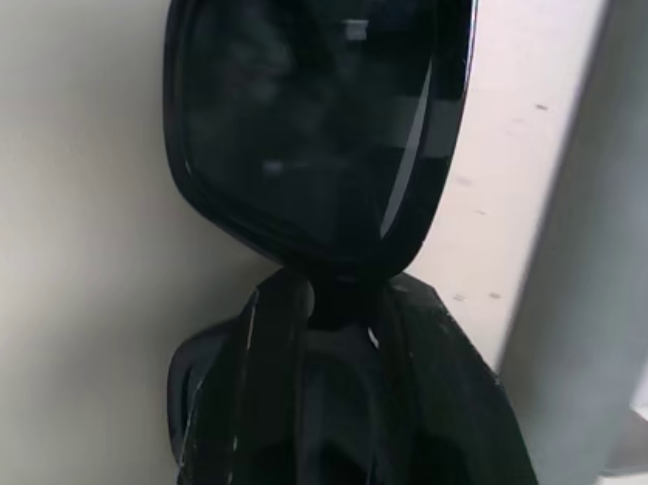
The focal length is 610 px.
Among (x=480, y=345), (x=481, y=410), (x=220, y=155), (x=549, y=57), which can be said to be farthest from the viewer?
(x=480, y=345)

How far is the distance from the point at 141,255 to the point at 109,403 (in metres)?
0.036

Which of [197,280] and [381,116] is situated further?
[197,280]

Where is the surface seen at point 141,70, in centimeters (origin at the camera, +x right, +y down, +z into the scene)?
(-3.1, -3.0, 10.3)

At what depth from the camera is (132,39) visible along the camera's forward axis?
0.100m

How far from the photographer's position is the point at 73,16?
0.096 m

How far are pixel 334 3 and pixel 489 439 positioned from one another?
0.221 ft

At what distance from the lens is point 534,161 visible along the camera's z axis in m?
0.139

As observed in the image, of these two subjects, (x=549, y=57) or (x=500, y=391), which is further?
(x=549, y=57)

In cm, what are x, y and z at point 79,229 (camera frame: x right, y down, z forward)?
(-4.6, -0.3, 11.1)

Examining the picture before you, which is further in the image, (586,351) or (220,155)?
(586,351)

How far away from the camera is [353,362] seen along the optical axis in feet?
0.392

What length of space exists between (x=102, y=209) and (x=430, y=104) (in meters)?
0.061

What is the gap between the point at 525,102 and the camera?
13.2 cm

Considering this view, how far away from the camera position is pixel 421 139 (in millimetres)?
103

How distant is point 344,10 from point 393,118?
0.062ft

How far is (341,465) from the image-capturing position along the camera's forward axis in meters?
0.119

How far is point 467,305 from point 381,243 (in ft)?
0.157

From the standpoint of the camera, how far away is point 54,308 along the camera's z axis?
0.116 metres

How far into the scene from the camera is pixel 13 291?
0.111m

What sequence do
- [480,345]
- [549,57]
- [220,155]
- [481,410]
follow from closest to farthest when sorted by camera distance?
[481,410] → [220,155] → [549,57] → [480,345]

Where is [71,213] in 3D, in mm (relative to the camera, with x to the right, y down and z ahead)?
(-47, -5, 109)
